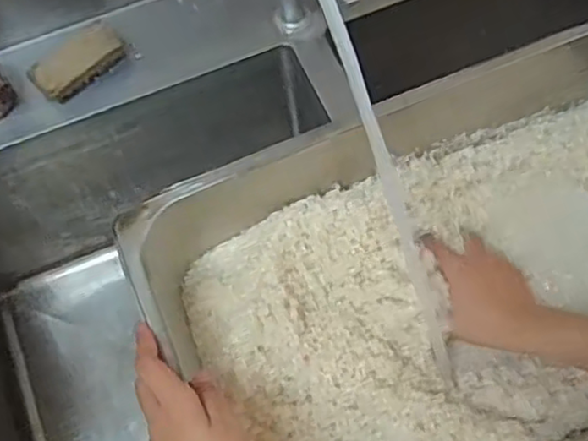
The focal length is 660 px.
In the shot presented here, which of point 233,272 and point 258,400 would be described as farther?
point 233,272

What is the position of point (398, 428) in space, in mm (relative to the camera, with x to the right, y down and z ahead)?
(83, 163, 506)

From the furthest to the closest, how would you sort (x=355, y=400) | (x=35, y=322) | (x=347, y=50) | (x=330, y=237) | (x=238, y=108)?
1. (x=35, y=322)
2. (x=238, y=108)
3. (x=330, y=237)
4. (x=355, y=400)
5. (x=347, y=50)

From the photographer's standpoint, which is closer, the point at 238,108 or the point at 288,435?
the point at 288,435

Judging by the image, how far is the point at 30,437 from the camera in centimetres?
89.1

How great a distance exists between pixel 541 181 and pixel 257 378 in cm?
33.5

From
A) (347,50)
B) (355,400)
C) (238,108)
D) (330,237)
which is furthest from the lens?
(238,108)

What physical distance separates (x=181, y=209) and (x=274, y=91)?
10.91 inches

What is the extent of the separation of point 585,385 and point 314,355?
0.224 meters

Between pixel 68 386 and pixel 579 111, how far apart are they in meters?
0.751

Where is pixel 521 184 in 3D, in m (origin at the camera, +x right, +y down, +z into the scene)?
(0.226, -0.035, 0.641)

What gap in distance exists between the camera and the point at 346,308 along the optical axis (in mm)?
570

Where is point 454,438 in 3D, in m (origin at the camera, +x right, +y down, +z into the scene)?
(0.125, 0.170, 0.498)

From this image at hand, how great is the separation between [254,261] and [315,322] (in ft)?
0.268

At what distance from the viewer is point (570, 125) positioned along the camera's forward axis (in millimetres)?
656

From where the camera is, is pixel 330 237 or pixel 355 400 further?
pixel 330 237

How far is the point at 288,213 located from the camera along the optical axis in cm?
60.5

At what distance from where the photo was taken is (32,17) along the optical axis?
0.796m

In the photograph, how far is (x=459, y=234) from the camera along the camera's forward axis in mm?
609

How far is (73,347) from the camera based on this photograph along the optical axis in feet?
3.178

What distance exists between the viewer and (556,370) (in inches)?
20.98

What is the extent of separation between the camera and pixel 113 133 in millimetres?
807

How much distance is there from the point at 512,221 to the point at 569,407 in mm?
195
